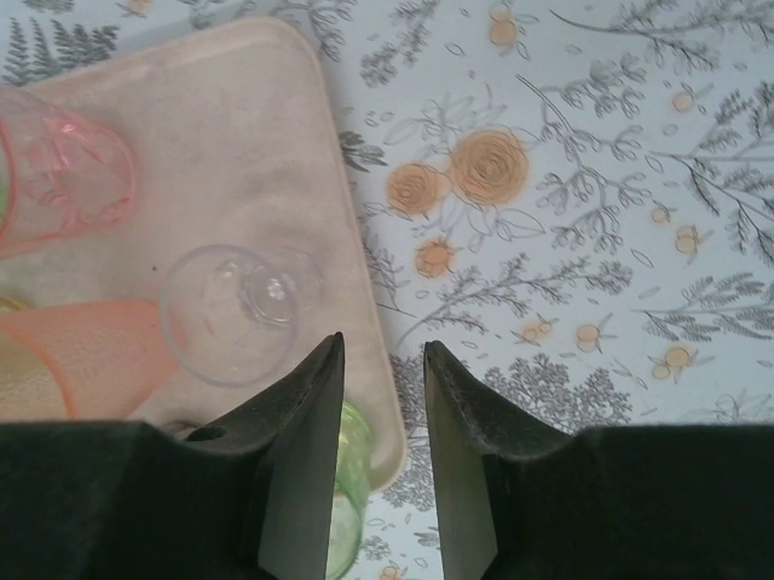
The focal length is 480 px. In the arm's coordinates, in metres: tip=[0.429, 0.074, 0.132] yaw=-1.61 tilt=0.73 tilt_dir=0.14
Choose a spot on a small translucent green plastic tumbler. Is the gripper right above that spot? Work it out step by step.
Small translucent green plastic tumbler: pixel (356, 440)
Where the gripper would land: (422, 291)
Gap right in the picture: about -0.035 m
Gap up in the picture: about -0.083 m
Picture right, in the arm's axes = (cos(yaw), sin(yaw)) = (cos(-1.61), sin(-1.61)) = (-0.039, -0.999)
Picture up, in the arm's axes = (-sin(yaw), cos(yaw)) = (0.999, -0.039)
Move = gap right * picture right + gap up * picture up = -0.035 * (-0.039, -0.999) + (-0.083) * (0.999, -0.039) = (-0.082, 0.038) m
Target = tip + move = (0.429, 0.074) + (-0.082, 0.038) = (0.347, 0.112) m
Distance to move = sqrt((-0.082)^2 + 0.038^2) = 0.090 m
Lined up (within 0.02 m)? 0.090 >= 0.02, so no
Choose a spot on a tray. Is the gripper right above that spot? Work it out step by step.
Tray: pixel (221, 111)
Where the gripper would land: (422, 291)
Gap right in the picture: about -0.110 m
Gap up in the picture: about 0.098 m
Picture right, in the arm's axes = (cos(yaw), sin(yaw)) = (cos(-1.61), sin(-1.61)) = (-0.039, -0.999)
Picture up, in the arm's axes = (-sin(yaw), cos(yaw)) = (0.999, -0.039)
Move = gap right * picture right + gap up * picture up = -0.110 * (-0.039, -0.999) + 0.098 * (0.999, -0.039) = (0.102, 0.106) m
Target = tip + move = (0.429, 0.074) + (0.102, 0.106) = (0.531, 0.180) m
Distance to move = sqrt(0.102^2 + 0.106^2) = 0.147 m
Lined up (within 0.02 m)? 0.147 >= 0.02, so no
